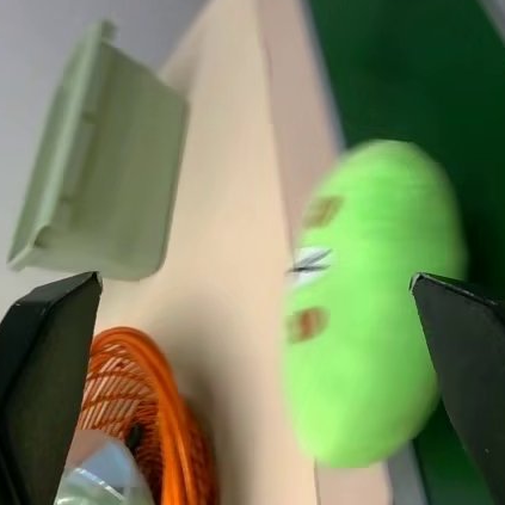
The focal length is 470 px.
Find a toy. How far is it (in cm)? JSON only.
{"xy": [371, 319], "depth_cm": 15.0}
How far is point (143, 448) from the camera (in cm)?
33.2
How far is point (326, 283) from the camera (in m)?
0.174
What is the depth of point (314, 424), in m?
0.163
